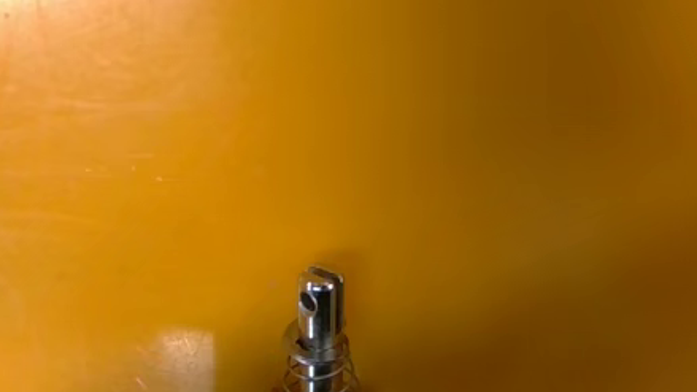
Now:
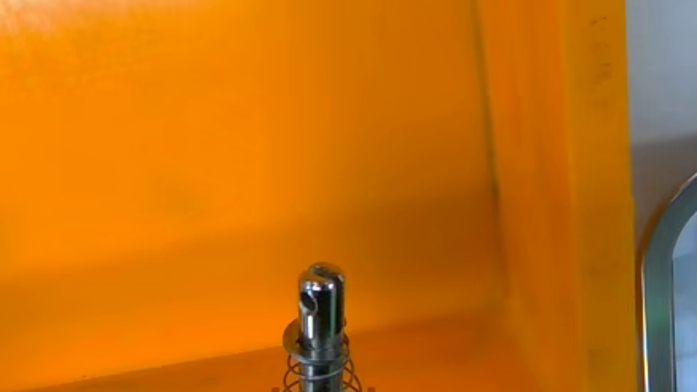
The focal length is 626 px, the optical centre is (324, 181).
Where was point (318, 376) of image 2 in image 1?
moved
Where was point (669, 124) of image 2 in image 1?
out of view
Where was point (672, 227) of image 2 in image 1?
out of view
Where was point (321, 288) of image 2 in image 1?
moved
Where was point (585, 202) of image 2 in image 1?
out of view
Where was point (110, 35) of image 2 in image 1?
out of view
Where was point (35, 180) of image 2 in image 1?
out of view
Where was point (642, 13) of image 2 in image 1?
out of view
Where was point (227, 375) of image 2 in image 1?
out of view
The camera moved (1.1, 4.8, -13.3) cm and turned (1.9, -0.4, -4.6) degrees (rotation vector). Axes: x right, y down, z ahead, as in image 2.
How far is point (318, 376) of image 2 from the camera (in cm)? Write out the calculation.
Match in image 1: it moved, so can't triangulate
Depth by eye ≈ 8.8 cm
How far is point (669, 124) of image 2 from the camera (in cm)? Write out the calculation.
Match in image 1: out of view, so can't triangulate
Depth by eye ≈ 22.7 cm
